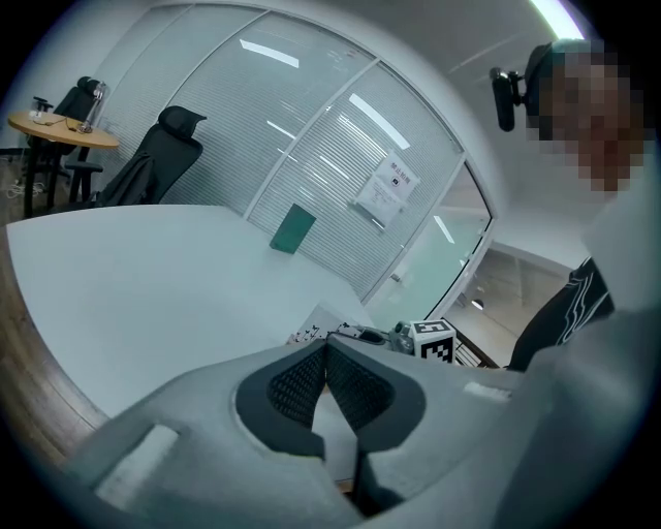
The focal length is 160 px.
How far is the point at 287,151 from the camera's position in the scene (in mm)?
844

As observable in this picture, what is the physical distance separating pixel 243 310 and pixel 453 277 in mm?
2065

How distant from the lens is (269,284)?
47.8cm

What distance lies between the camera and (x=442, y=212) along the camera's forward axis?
4.430 ft

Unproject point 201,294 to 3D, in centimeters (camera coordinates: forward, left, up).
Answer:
(26.4, 25.9, -6.6)

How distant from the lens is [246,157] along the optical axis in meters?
0.821

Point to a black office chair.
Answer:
(165, 155)

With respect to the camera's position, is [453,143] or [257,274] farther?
[453,143]

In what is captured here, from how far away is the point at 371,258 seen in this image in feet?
3.874

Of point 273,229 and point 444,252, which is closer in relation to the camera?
point 273,229

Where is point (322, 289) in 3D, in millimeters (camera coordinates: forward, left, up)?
(726, 29, -129)

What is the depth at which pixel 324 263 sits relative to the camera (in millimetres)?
1126

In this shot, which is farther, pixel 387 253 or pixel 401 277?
pixel 401 277

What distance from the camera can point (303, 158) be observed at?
0.888 metres

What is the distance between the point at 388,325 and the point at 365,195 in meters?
1.705

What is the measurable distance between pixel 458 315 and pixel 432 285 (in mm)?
4568

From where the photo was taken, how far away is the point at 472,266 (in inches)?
56.50

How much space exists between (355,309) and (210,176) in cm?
122.4
